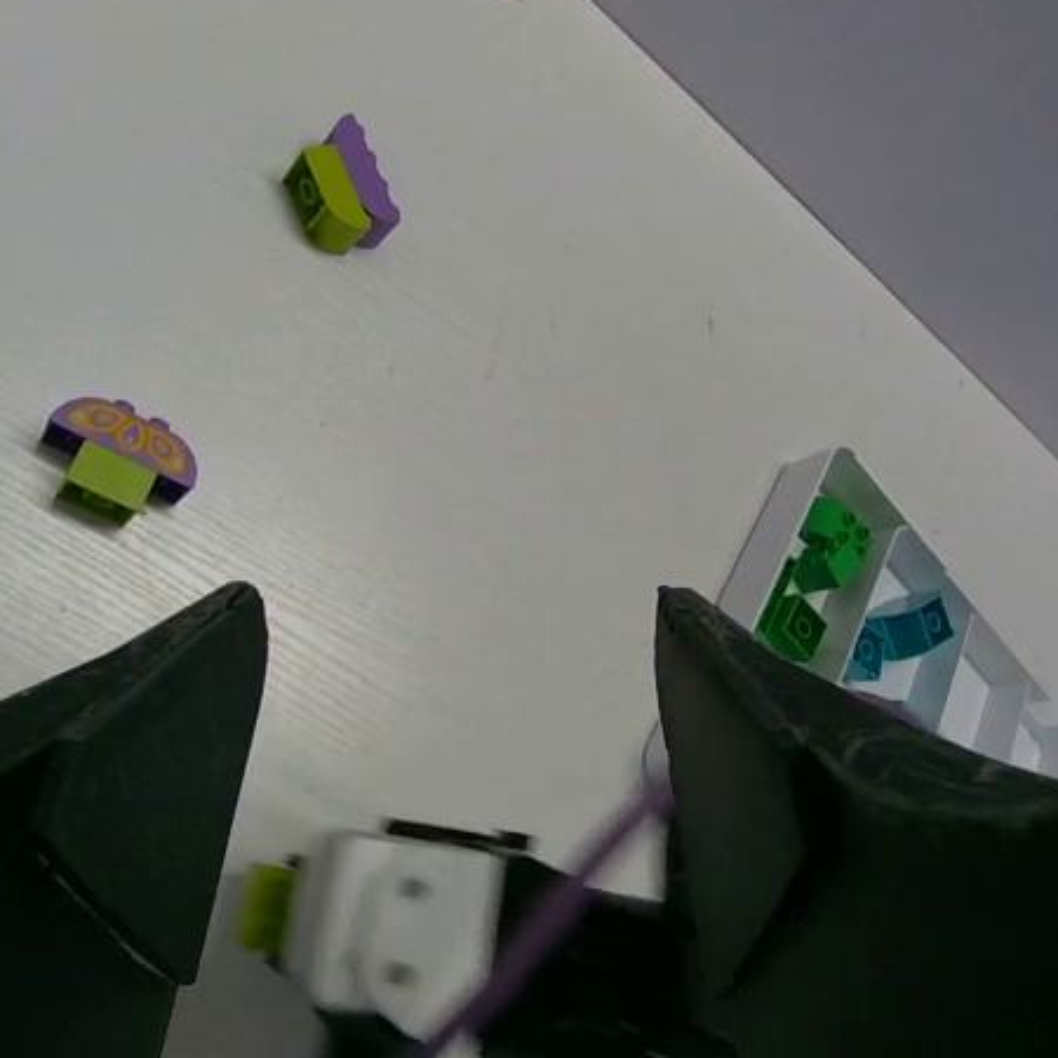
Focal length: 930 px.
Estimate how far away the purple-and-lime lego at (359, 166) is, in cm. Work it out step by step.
Physical size ≈ 6.5 cm
Edges: (343, 115), (383, 241)
Size in the image = √((383 − 343)² + (241 − 115)²) = 132 px
Depth = focal length × physical size / size in the image = 930 × 6.5 / 132 = 45.8 cm
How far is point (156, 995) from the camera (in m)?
0.103
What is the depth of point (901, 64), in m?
0.614
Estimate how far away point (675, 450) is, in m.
0.597
